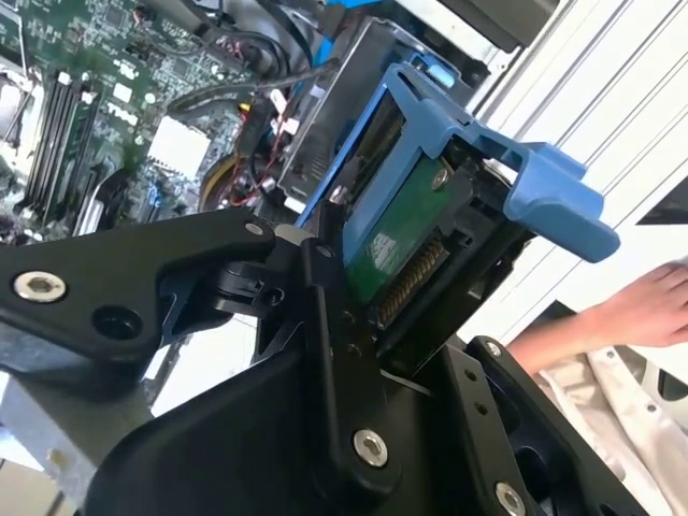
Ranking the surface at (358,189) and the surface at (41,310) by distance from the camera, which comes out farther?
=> the surface at (358,189)
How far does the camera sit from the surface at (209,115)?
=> 37.8 centimetres
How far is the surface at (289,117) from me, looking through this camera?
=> 32.8 centimetres
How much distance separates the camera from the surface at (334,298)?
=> 9.6 centimetres
